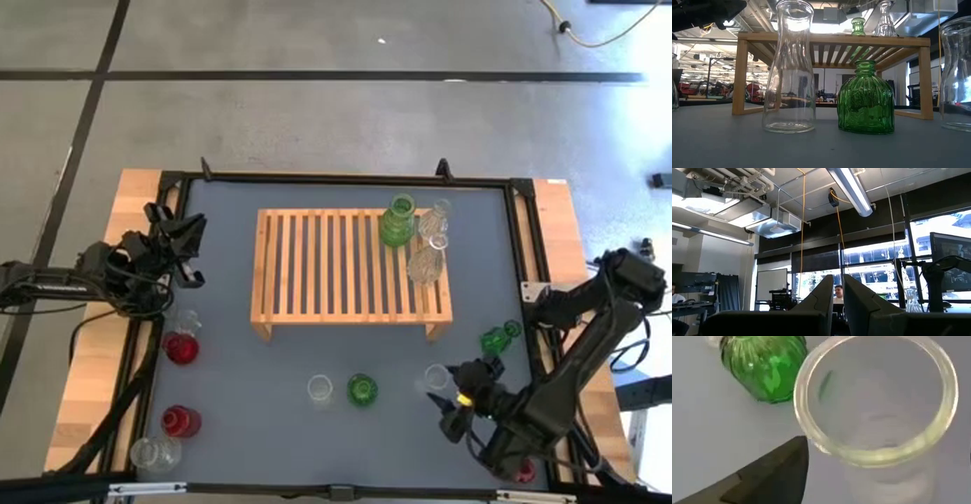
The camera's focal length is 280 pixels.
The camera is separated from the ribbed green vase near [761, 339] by 212 mm.
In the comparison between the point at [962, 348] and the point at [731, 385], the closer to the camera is the point at [962, 348].
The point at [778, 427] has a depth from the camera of 247 mm.
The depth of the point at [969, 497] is 185 mm.
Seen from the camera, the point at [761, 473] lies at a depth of 77 mm.
